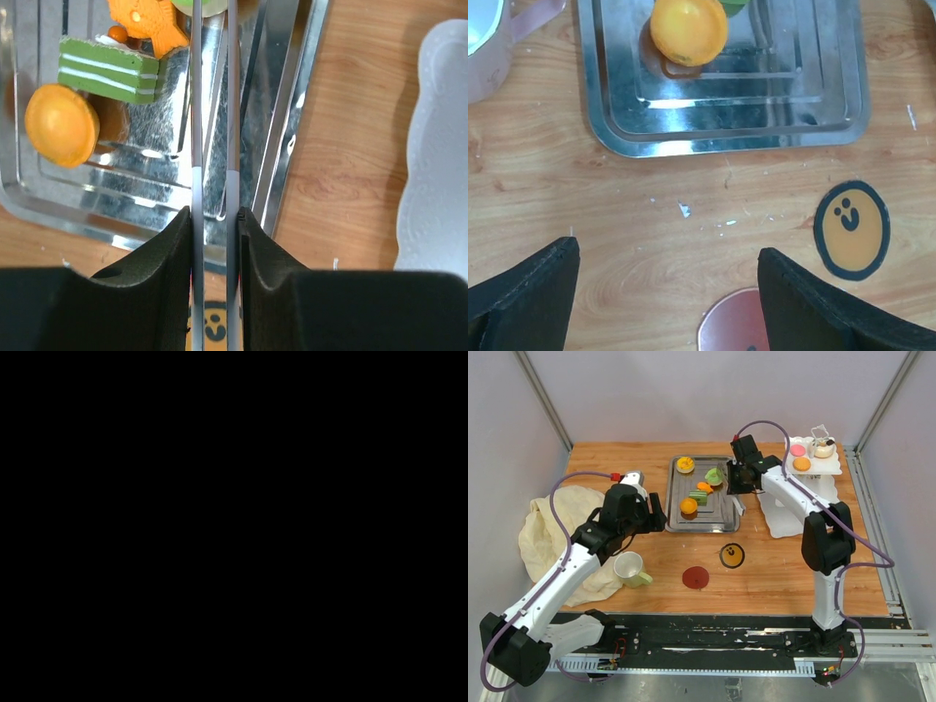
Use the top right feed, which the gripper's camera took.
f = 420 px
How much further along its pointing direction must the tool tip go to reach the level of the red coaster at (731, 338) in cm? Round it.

That'd be 6 cm.

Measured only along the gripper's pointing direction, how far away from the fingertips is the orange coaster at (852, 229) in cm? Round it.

Estimated 15 cm.

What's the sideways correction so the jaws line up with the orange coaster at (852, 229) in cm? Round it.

17 cm right or so.

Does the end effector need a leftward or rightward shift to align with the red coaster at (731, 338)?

Right, that's it.

